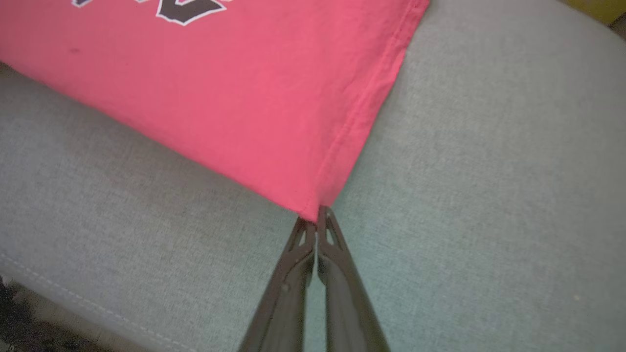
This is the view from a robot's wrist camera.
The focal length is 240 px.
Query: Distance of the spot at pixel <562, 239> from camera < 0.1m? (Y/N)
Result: N
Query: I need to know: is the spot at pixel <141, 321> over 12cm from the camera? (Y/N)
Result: Y
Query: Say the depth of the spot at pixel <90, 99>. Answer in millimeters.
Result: Looks like 156mm.
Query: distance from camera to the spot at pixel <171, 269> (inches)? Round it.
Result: Estimated at 6in.
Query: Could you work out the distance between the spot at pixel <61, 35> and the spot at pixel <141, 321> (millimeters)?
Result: That's roughly 211mm.
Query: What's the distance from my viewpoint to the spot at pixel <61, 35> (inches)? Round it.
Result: It's roughly 6in from the lens.
